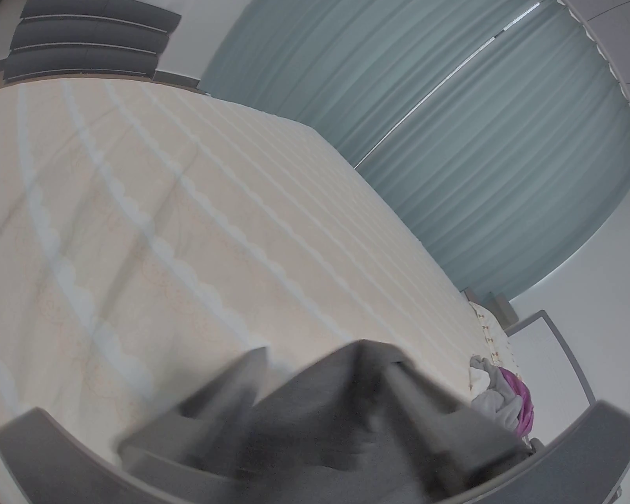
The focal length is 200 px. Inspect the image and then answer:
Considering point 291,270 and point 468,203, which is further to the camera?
point 468,203

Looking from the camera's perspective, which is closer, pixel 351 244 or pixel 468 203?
pixel 351 244

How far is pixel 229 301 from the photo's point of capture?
0.522 ft

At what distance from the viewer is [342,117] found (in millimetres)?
1214

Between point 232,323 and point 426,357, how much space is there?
1.143ft

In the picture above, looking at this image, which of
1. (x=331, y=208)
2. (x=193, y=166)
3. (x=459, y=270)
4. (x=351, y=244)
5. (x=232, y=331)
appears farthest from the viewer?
(x=459, y=270)

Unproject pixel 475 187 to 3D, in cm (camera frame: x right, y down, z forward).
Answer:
(107.5, -43.1, 109.8)

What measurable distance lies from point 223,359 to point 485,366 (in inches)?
27.82

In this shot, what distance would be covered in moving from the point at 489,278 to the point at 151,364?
1945 mm

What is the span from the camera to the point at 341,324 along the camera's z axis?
23.2 centimetres

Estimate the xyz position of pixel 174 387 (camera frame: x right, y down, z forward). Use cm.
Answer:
(-8.6, 8.3, 9.5)

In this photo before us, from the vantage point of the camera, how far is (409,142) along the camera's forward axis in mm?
1140

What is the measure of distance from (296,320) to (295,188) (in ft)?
0.88

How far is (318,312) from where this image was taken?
22.0cm

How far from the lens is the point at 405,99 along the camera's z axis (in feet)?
3.38

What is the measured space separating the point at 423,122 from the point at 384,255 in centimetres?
113.0

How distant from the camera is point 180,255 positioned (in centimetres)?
15.1

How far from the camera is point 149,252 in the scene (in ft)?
0.44

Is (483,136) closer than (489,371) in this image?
No

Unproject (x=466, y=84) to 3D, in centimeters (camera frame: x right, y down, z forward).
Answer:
(94.5, -104.8, 84.0)

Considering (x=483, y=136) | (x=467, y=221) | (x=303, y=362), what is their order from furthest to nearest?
(x=467, y=221), (x=483, y=136), (x=303, y=362)

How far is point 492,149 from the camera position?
950 millimetres

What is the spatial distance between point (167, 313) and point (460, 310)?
1.07 m
